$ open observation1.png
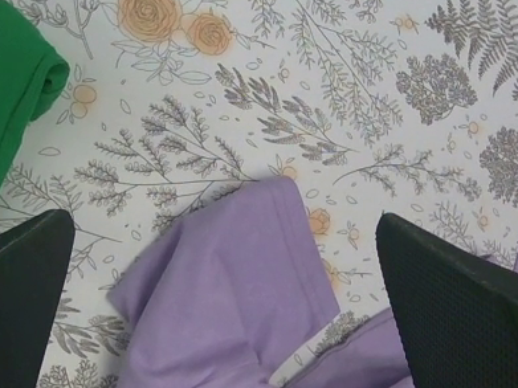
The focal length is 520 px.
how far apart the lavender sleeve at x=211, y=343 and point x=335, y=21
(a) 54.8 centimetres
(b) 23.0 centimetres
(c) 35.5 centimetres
(b)

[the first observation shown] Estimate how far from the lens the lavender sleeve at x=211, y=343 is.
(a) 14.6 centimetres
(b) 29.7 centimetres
(b)

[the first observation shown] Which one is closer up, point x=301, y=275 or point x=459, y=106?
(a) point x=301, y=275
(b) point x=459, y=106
(a)

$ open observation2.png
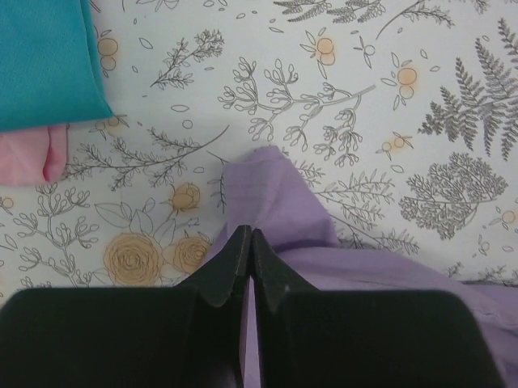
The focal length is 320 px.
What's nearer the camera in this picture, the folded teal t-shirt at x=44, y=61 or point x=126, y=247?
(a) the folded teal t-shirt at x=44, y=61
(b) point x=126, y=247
(a)

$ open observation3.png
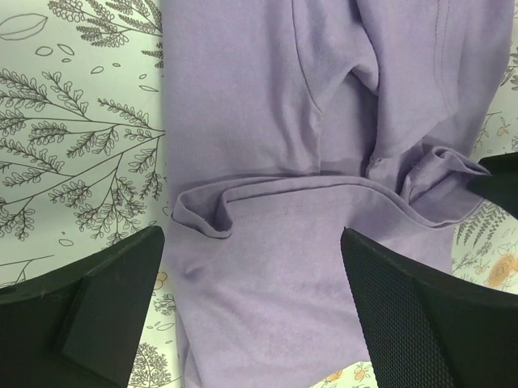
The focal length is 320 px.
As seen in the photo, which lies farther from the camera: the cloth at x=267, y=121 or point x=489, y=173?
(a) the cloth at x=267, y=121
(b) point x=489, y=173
(b)

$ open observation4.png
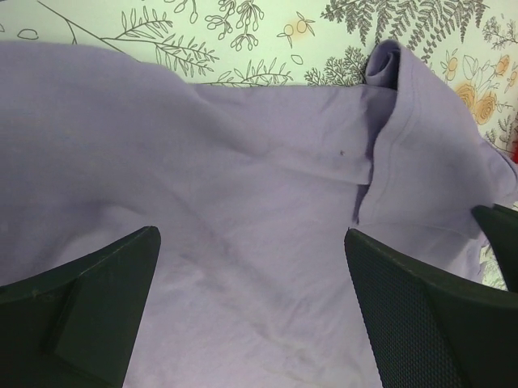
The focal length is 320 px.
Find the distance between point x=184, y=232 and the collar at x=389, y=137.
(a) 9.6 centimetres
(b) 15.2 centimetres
(b)

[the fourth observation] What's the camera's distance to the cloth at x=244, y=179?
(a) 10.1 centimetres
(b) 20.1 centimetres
(b)

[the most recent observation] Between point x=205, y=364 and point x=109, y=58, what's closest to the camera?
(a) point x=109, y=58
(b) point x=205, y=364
(a)

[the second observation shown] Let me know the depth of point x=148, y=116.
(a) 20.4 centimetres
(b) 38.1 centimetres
(a)

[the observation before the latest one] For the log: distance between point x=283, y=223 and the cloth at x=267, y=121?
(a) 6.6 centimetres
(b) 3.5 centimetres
(a)

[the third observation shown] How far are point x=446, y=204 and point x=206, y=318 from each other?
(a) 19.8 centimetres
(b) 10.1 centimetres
(a)

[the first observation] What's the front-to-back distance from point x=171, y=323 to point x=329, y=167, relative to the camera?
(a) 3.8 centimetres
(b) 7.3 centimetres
(b)

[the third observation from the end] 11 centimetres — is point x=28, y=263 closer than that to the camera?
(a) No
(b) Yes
(a)

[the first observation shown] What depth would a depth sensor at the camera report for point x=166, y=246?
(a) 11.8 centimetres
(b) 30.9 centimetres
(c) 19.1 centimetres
(b)

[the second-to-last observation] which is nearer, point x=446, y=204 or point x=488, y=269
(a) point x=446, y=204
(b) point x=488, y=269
(a)

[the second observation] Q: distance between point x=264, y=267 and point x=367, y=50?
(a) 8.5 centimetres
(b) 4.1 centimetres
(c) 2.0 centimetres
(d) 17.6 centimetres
(d)

